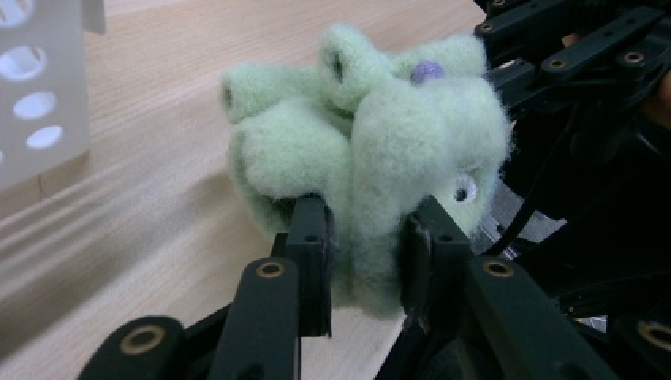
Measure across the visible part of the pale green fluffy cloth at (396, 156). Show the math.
True size ≈ 7.6 cm
Opposite edges: (252, 216), (504, 112)
Size in pixels = sqrt((504 - 252)^2 + (216 - 112)^2) = 273 px
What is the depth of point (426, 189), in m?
0.086
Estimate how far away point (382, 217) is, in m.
0.083
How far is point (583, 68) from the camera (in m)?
0.124
